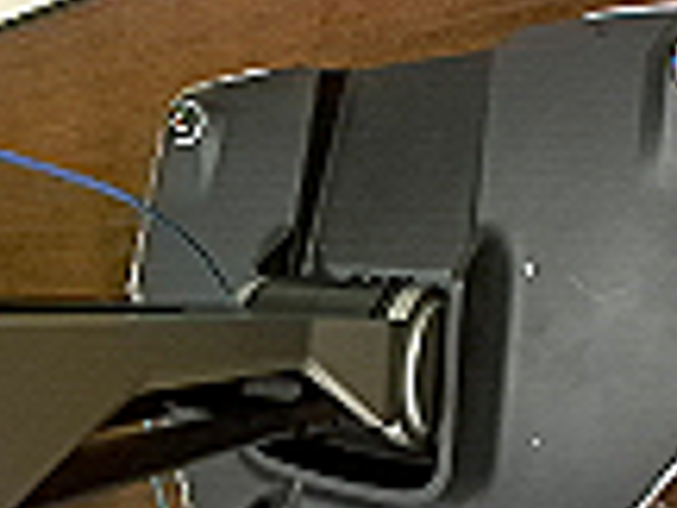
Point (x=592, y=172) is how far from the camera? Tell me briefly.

The depth is 0.433 meters.

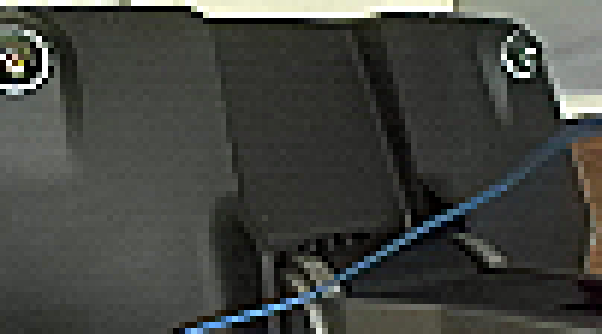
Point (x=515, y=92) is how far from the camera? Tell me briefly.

The depth is 0.643 meters.

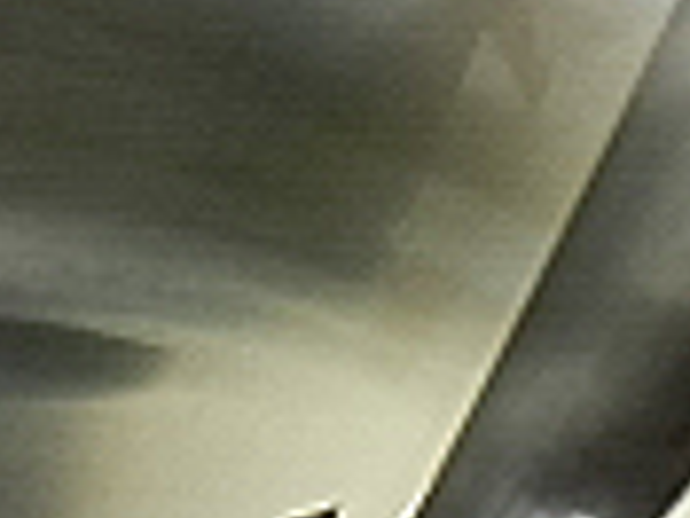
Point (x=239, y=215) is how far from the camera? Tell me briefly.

The depth is 0.163 meters.

